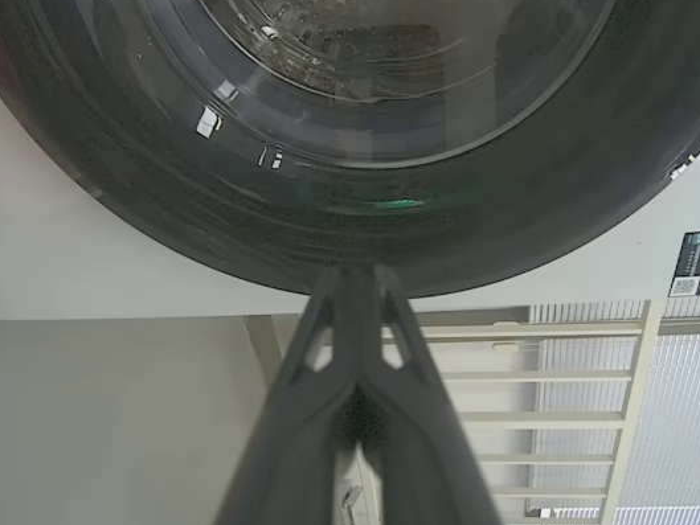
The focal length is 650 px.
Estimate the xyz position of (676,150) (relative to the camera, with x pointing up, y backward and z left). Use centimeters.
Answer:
(6.6, -37.7, -19.5)

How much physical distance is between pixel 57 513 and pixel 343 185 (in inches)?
25.71

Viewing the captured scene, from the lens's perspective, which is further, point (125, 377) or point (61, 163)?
point (125, 377)

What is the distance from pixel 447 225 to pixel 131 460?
31.77 inches

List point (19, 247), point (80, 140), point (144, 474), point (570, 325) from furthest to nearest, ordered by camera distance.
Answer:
point (570, 325) → point (144, 474) → point (19, 247) → point (80, 140)

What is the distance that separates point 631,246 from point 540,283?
0.072m

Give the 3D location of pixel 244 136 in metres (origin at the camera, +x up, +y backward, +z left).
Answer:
(0.084, -0.427, 0.070)

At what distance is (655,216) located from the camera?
0.459 meters

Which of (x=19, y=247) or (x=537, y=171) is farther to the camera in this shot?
(x=19, y=247)

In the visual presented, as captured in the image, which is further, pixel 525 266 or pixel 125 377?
pixel 125 377

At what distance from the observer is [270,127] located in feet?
1.417

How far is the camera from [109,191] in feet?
1.352

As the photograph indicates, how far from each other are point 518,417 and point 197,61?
51.01 inches

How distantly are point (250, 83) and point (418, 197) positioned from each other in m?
0.135

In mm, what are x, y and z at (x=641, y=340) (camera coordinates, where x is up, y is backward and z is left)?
(-159, -1352, -599)

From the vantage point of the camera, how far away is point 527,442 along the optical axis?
157.4cm

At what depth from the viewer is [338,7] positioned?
1.287ft

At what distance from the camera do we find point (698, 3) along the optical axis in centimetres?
33.0

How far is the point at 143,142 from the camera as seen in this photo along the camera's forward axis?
40.2 cm

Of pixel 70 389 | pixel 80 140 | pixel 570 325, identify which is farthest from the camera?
pixel 570 325

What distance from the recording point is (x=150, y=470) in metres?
1.117

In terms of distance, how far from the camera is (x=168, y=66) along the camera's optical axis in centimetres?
40.5

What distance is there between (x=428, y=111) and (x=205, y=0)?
160 millimetres
